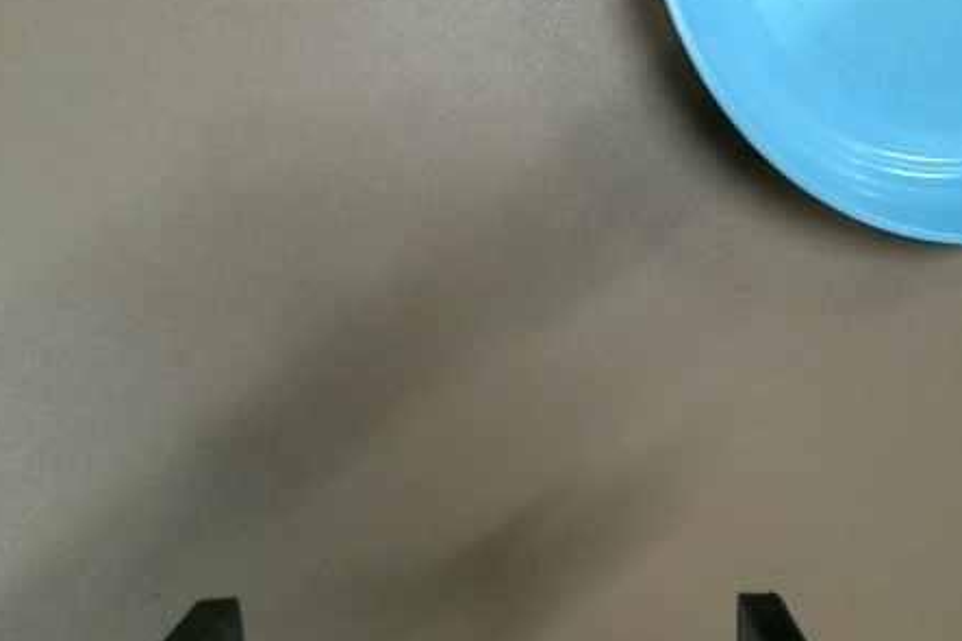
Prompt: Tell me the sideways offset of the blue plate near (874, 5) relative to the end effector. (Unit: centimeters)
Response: 10.2 centimeters right

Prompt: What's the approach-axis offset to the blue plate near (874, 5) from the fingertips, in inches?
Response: 3.2 inches

